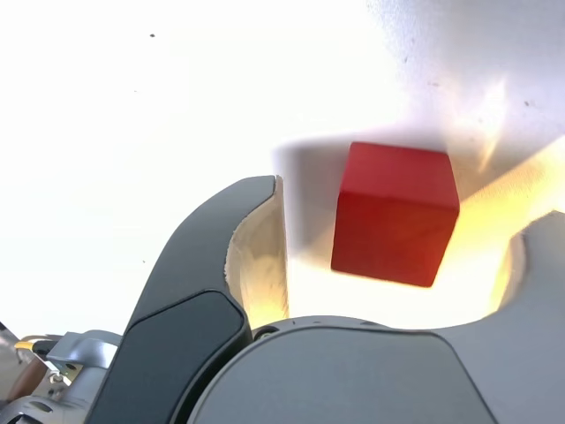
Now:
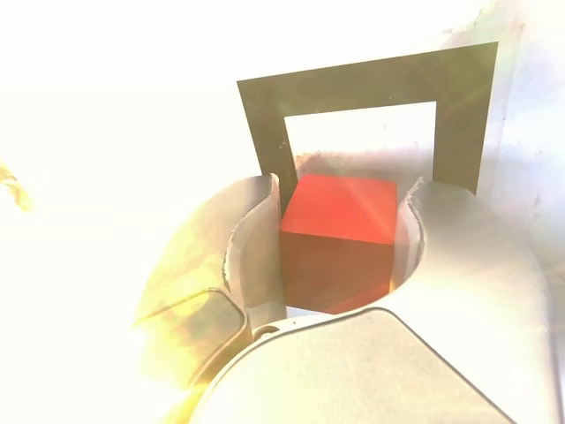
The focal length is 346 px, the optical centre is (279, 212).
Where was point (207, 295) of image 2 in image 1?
moved
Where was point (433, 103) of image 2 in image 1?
out of view
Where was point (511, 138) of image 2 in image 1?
out of view
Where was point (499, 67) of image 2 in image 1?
out of view
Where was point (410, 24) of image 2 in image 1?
out of view
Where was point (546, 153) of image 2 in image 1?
out of view
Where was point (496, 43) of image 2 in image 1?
out of view
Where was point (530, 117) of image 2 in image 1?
out of view
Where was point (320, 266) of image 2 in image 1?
out of view
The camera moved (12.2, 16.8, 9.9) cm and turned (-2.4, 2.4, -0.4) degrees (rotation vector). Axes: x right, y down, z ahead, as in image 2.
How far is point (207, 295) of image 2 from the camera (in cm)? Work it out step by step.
Match in image 1: it moved, so can't triangulate
Estimated depth ≈ 7.2 cm
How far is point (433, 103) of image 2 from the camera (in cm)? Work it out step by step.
Match in image 1: out of view, so can't triangulate
Estimated depth ≈ 13.1 cm
